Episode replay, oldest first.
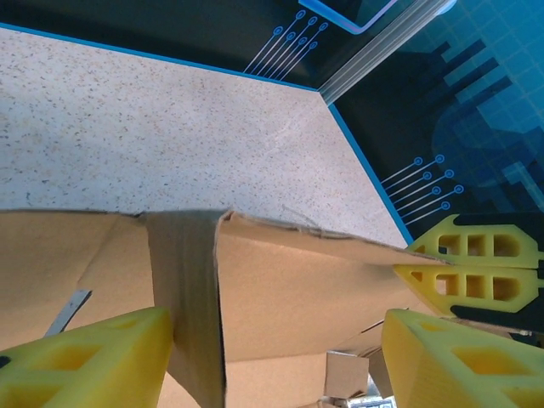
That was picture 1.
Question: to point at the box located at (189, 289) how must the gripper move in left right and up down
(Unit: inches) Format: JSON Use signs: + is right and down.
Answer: {"right_in": -0.9, "down_in": -0.6}

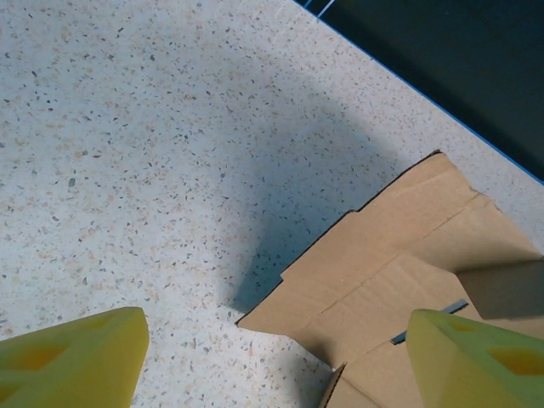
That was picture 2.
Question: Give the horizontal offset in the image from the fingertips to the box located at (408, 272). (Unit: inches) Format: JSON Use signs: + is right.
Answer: {"right_in": 3.0}

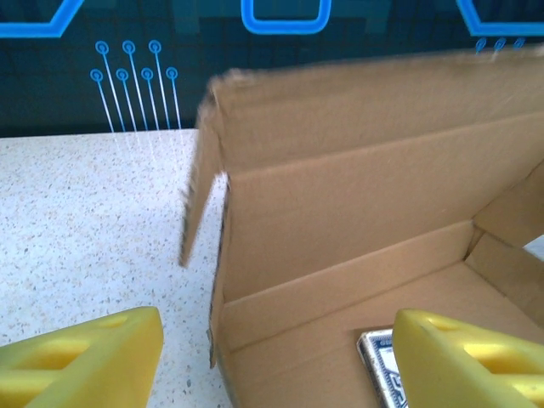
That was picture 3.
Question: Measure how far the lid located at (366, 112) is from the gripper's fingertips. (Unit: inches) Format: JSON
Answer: {"estimate_in": 3.0}

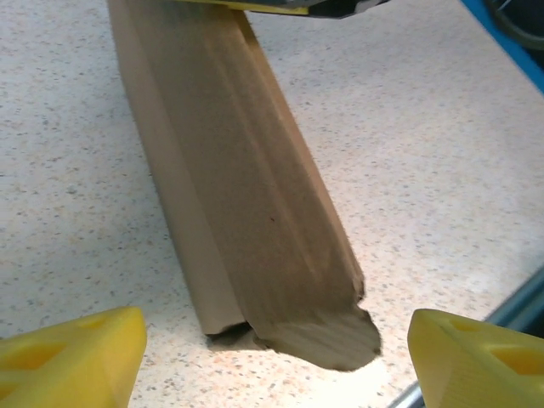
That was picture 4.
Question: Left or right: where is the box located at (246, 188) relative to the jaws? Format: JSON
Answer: {"estimate": "left"}

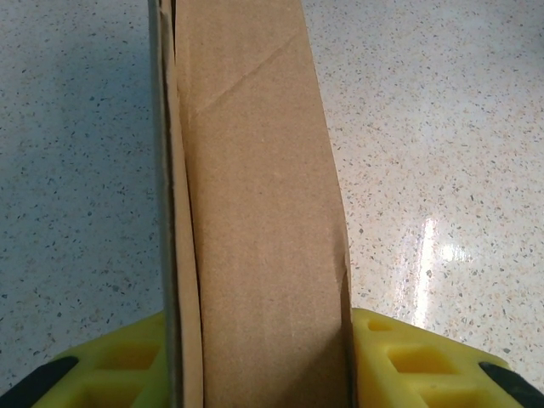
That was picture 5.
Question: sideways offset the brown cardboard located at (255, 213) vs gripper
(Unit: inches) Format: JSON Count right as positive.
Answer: {"right_in": -0.2}

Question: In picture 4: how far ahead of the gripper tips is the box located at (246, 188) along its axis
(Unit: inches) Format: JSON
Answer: {"estimate_in": 1.4}

